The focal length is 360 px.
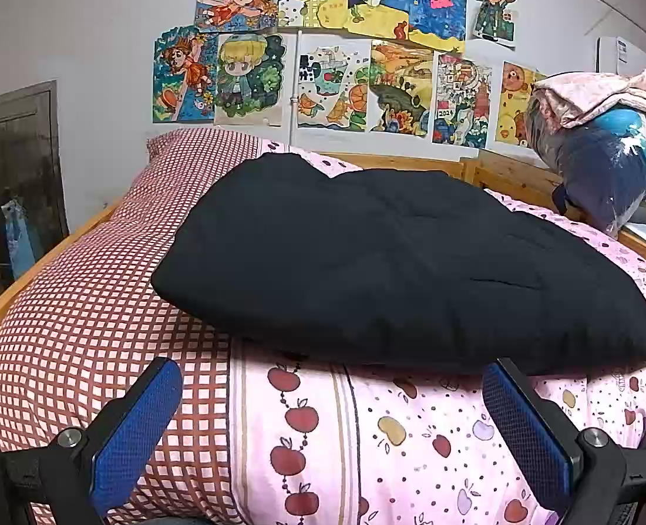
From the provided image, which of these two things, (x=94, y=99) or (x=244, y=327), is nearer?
(x=244, y=327)

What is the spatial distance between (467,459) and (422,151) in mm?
1288

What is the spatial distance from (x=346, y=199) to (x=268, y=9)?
116.7 cm

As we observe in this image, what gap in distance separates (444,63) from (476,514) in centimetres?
141.2

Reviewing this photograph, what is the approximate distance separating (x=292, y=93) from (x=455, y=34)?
2.230ft

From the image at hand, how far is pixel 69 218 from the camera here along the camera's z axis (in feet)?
4.10

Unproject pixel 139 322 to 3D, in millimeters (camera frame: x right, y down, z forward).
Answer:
(-131, 43, 234)

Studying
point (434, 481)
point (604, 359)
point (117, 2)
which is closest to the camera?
point (434, 481)

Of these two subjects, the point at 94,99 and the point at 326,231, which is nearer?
the point at 326,231

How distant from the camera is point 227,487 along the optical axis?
0.529ft

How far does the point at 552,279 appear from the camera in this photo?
0.24 metres

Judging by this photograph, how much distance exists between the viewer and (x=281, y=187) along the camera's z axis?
24.8 cm

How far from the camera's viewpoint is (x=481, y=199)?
0.32 m

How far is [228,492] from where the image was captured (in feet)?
0.53

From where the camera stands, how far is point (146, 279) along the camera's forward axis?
28.3 centimetres

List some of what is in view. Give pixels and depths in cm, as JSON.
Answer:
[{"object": "pink apple-print quilt", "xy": [397, 464], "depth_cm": 18.1}, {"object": "red checked sheet", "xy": [103, 288], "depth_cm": 26.6}, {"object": "large black garment", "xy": [397, 260], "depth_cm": 21.4}]

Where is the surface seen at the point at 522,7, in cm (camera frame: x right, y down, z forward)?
(84.1, -108.4, 108.3)

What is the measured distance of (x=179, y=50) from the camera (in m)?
1.06
